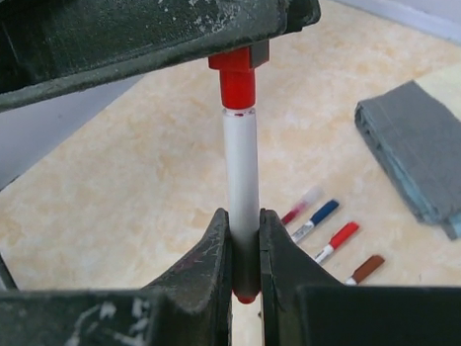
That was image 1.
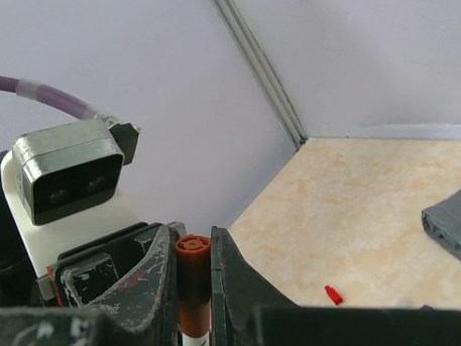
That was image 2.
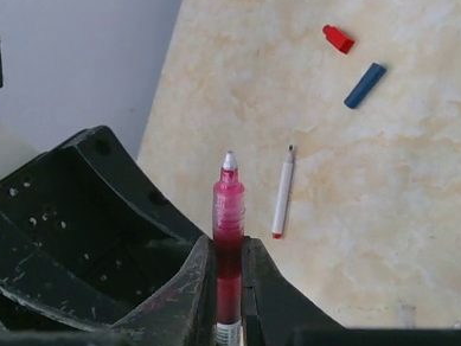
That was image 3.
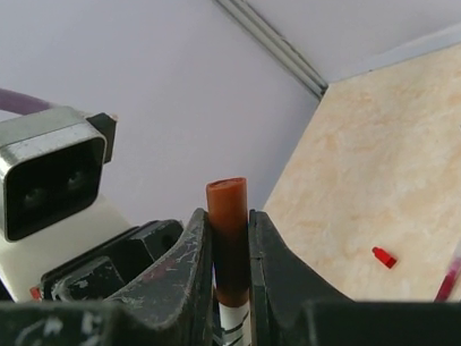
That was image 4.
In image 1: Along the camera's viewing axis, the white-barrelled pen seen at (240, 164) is 110 millimeters out.
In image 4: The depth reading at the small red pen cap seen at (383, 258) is 510 millimeters.
